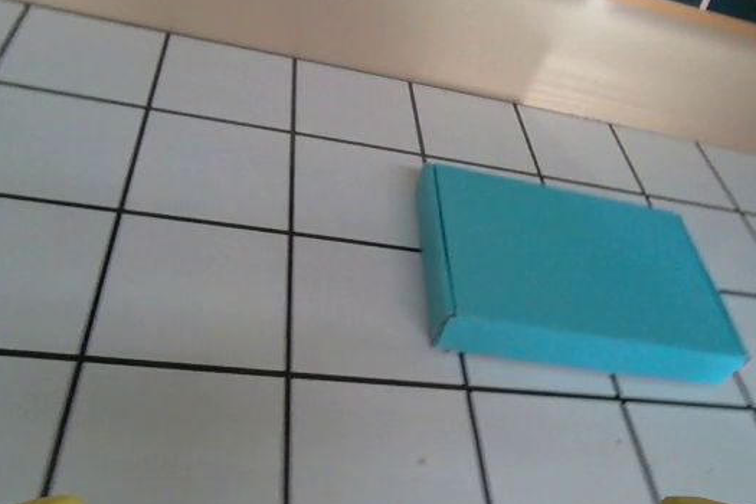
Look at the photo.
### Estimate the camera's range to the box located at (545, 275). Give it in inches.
About 13.5 in from the camera.

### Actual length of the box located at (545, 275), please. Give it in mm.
199 mm.

